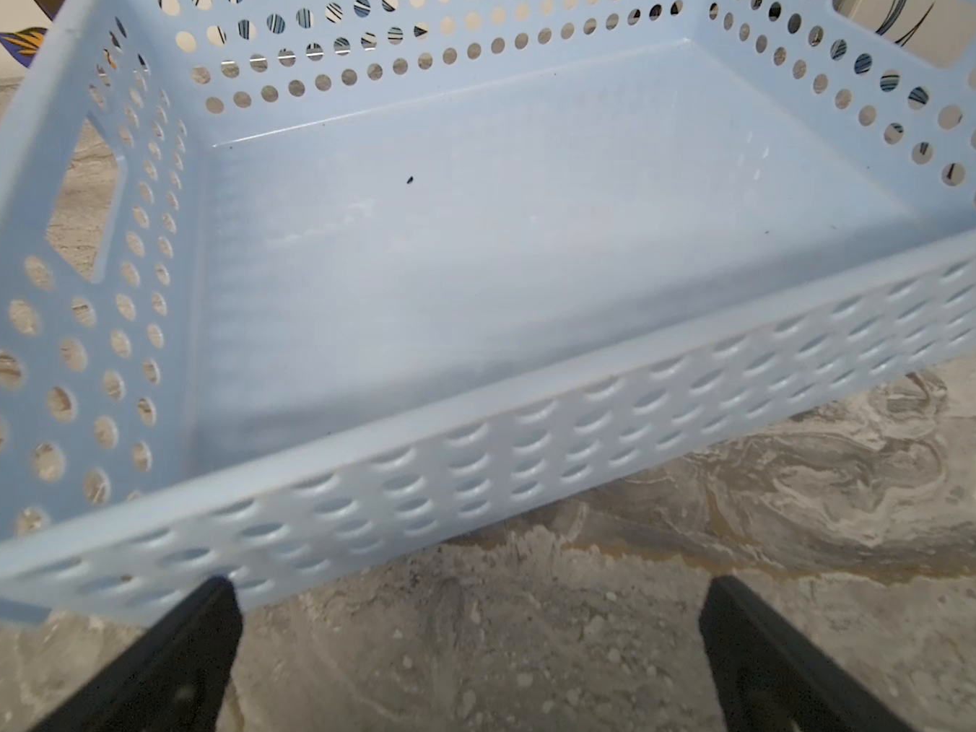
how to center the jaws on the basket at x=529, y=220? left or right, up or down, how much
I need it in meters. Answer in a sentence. In the plane at right angles to the fingers, the tool must move to align with the basket at x=529, y=220 by 0.022 m right and 0.029 m up.
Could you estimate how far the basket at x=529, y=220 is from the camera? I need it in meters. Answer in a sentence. Measured from the camera, the basket at x=529, y=220 is 0.230 m away.
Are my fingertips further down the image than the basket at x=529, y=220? Yes.
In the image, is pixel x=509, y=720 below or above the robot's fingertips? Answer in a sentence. In the image, pixel x=509, y=720 is below the robot's fingertips.
